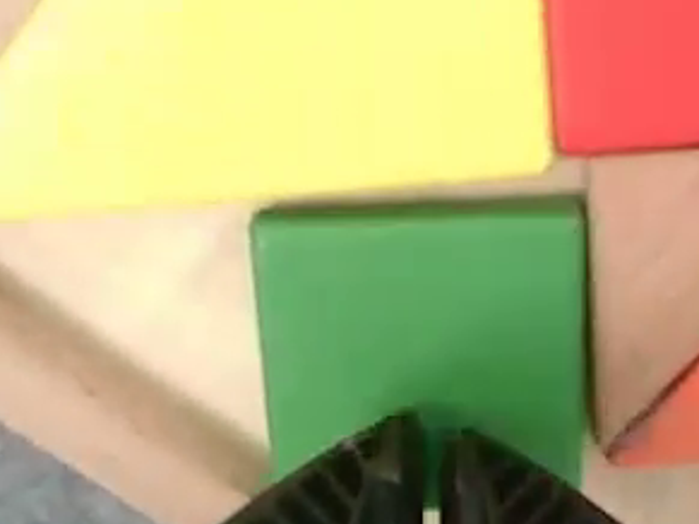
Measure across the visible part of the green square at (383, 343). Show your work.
True size: about 3.7 cm
Edge pixels: (260, 346), (587, 339)
Apparent size = sqrt((587 - 260)^2 + (346 - 339)^2) = 327 px
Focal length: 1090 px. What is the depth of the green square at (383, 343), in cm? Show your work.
Distance = focal length * true size / apparent size = 1090 * 3.7 / 327 = 12.3 cm
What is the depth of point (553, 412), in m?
0.129
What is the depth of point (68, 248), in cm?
12.7
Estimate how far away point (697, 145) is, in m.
0.119
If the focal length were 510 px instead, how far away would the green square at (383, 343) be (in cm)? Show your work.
Distance = focal length * true size / apparent size = 510 * 3.7 / 327 = 5.8 cm
